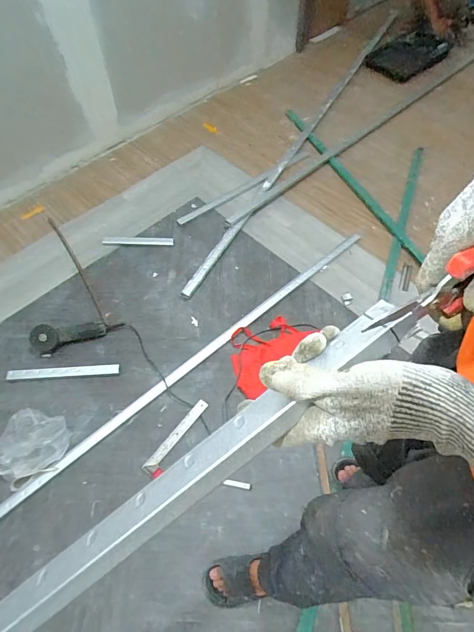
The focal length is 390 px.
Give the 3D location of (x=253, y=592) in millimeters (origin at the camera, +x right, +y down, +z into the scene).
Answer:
(49, 791, 1113)

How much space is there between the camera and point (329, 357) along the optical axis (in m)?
0.310

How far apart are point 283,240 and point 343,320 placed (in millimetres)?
530

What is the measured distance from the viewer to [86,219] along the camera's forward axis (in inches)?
81.05

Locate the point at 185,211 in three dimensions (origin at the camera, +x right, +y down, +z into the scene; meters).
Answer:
(-0.270, -0.544, 2.023)

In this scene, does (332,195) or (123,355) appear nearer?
(123,355)

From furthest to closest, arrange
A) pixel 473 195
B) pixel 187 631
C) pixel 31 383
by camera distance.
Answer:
pixel 31 383, pixel 187 631, pixel 473 195

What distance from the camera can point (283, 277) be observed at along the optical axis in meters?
1.776

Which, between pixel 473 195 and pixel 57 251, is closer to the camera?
pixel 473 195

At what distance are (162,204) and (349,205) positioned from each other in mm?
1005

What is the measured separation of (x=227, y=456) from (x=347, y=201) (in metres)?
1.965

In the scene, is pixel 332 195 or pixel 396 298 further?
pixel 332 195

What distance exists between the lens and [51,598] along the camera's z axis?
0.293 meters

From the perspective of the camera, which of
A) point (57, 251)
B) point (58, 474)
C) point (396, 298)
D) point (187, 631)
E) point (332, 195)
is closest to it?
point (187, 631)

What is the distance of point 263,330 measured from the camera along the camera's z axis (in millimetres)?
1622

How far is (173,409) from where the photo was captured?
145.3 cm

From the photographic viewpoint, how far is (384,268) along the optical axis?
175.8 centimetres

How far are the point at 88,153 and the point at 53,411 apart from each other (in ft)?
5.344

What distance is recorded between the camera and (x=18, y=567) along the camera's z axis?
1196 millimetres

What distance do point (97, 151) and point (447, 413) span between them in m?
2.590

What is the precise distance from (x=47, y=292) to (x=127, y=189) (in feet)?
2.711

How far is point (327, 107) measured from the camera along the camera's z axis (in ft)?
7.865

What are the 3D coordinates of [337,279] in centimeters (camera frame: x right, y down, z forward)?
(45.2, -16.6, 175.2)
